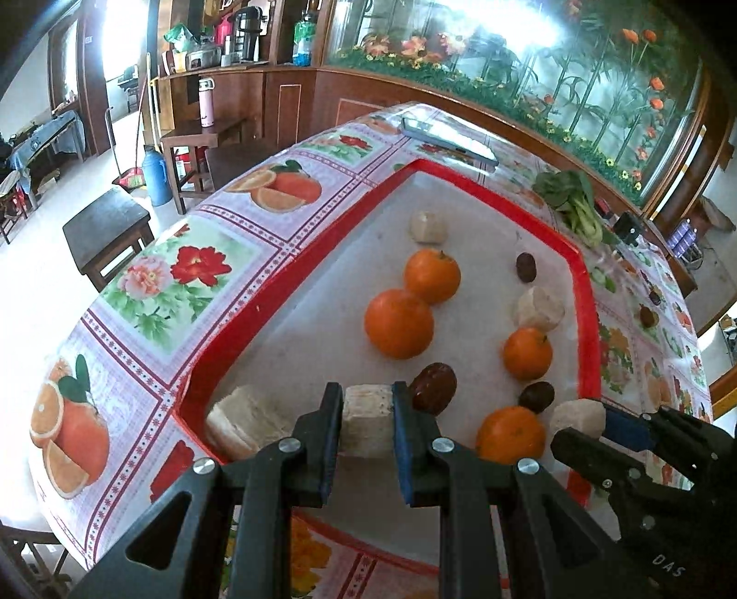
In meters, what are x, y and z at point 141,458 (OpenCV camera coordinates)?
(-0.109, 0.069, 0.092)

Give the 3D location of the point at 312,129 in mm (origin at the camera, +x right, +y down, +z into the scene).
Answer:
(-265, -948, 1187)

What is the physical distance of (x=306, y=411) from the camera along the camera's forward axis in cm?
12.8

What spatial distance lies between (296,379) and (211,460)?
0.071 metres

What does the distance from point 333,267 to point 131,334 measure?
0.443 ft

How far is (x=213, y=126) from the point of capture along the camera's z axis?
942mm

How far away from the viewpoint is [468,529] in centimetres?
4.7

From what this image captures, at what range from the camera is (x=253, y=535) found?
0.044 metres

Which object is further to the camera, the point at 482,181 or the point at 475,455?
the point at 482,181

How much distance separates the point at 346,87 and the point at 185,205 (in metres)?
1.022

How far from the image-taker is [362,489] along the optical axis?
0.111 m

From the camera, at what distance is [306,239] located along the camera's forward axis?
190 mm

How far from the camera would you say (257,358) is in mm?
137

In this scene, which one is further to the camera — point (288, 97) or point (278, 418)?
point (288, 97)

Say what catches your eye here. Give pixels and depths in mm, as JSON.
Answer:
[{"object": "red-rimmed white tray", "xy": [318, 240], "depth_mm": 157}, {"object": "pale beige chunk", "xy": [366, 425], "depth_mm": 100}]

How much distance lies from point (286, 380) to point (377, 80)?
1.304m

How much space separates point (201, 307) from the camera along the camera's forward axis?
14.5cm
